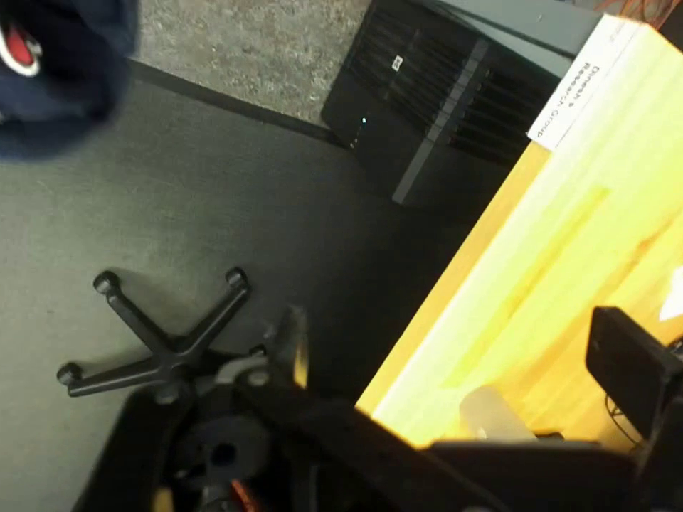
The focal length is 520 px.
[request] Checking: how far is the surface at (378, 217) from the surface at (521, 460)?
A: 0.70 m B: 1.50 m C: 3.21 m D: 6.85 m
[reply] B
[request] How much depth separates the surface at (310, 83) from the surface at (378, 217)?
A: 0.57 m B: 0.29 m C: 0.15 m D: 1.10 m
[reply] B
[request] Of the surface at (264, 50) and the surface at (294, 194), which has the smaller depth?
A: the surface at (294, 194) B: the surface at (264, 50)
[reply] B
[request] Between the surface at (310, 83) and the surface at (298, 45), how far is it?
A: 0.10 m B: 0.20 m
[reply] A
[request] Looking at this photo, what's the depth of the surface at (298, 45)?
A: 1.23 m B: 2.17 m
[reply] A
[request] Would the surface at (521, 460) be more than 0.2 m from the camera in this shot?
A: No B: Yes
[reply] A
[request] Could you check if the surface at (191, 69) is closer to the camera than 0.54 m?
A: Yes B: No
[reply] B
